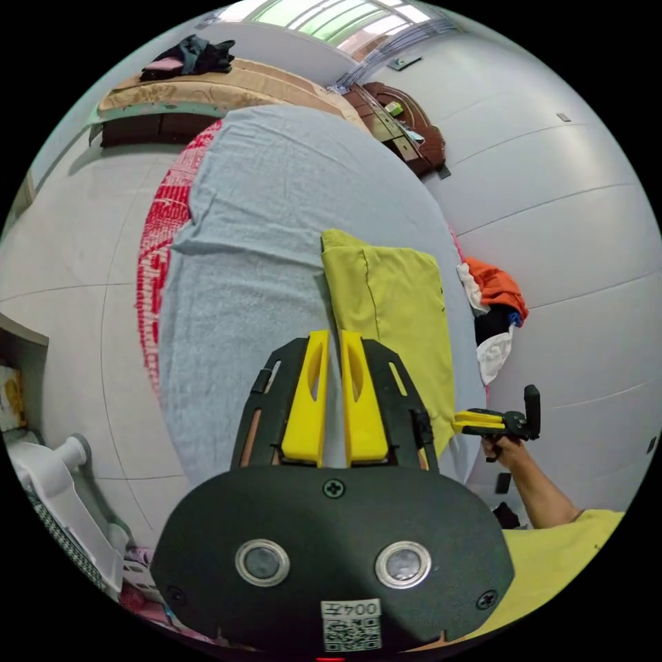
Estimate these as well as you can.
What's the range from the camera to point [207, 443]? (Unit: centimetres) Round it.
15 cm.
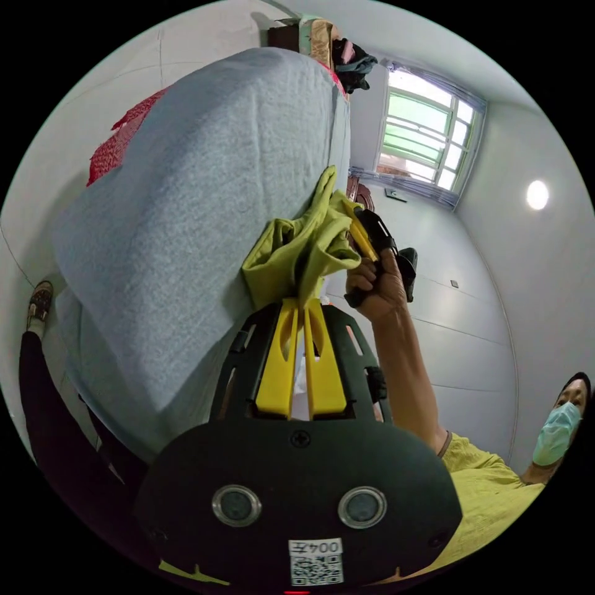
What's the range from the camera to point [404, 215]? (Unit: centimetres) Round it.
283 cm.
